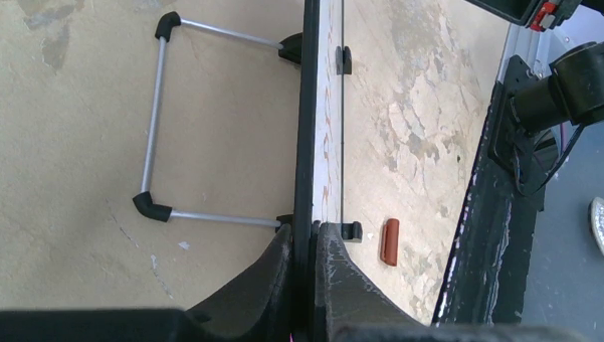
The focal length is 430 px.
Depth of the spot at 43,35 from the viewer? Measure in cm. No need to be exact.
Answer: About 29 centimeters.
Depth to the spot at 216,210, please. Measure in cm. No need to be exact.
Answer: About 32 centimeters from the camera.
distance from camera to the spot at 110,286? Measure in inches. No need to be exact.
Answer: Roughly 11 inches.
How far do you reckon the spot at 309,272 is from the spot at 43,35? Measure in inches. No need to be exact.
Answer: About 10 inches.
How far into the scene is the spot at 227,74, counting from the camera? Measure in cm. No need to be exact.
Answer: About 35 centimeters.
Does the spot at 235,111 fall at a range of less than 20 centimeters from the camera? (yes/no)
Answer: no
